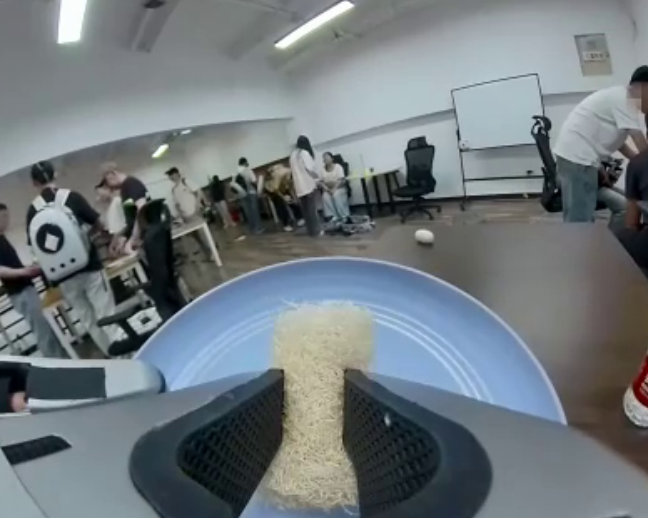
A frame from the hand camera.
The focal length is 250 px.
- Distance, the surface at (x=146, y=229) to the surface at (x=189, y=55)? (in metres) Digits only.
= 3.51
- What depth does the camera see the surface at (x=189, y=55) at? (in metres) Digits only.
= 2.82
- what depth is the surface at (x=431, y=137) at
(in metres) Digits only.
= 3.45
